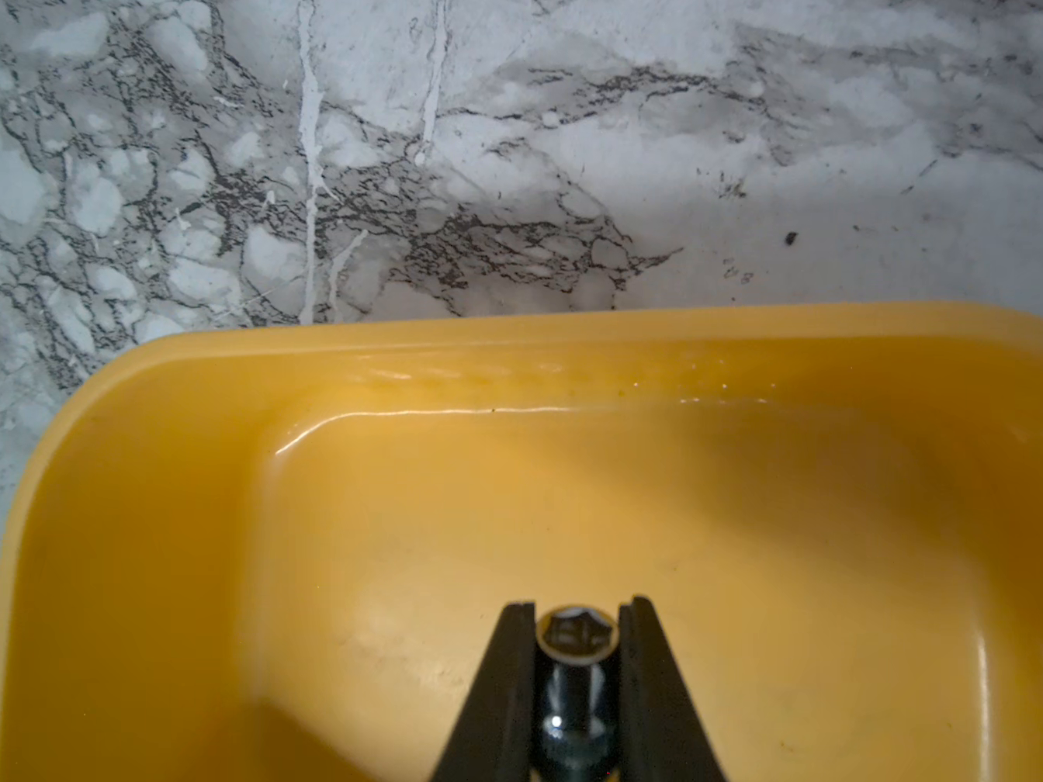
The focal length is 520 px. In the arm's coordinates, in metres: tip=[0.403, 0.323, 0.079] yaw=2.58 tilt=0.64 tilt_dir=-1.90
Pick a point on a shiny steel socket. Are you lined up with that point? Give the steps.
Shiny steel socket: pixel (577, 634)
Where the gripper would land if lowered straight down: (579, 639)
Error right in the picture ≈ 0.002 m
Error up in the picture ≈ 0.007 m
Picture right, in the arm's axes = (cos(yaw), sin(yaw)) = (cos(2.58), sin(2.58)) = (-0.846, 0.533)
Picture up, in the arm's axes = (-sin(yaw), cos(yaw)) = (-0.533, -0.846)
Move = error right × picture right + error up × picture up = 0.002 × (-0.846, 0.533) + 0.007 × (-0.533, -0.846) = (-0.005, -0.005) m
Target = tip + move = (0.403, 0.323) + (-0.005, -0.005) = (0.398, 0.318) m
Length of the move = √((-0.005)² + (-0.005)²) = 0.007 m
Lined up (within 0.02 m)? 0.007 < 0.02, so yes
